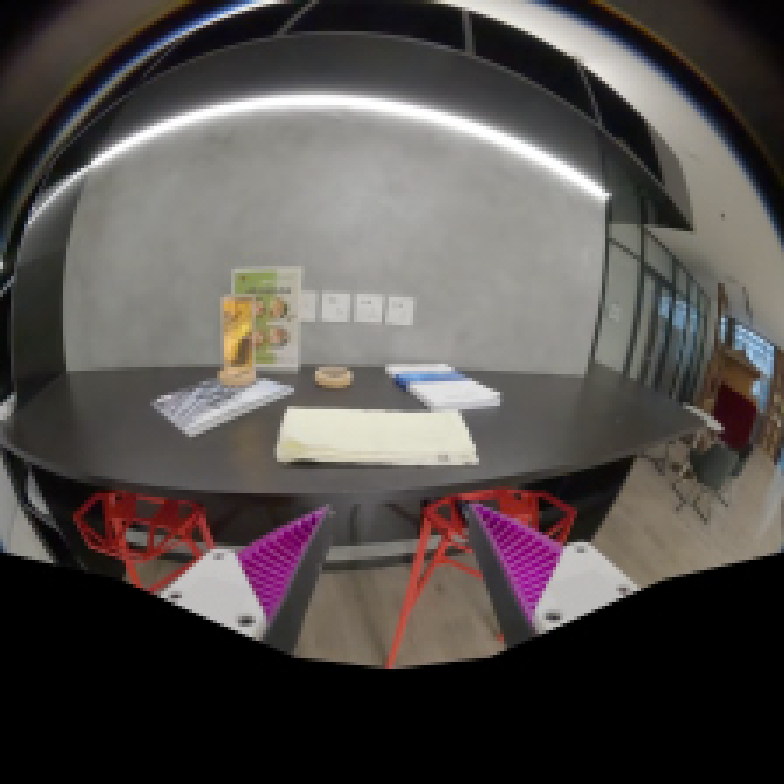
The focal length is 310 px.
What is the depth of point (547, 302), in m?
1.084
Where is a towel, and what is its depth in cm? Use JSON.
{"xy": [372, 446], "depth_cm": 51.9}
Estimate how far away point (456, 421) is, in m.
0.604
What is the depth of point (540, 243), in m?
0.993
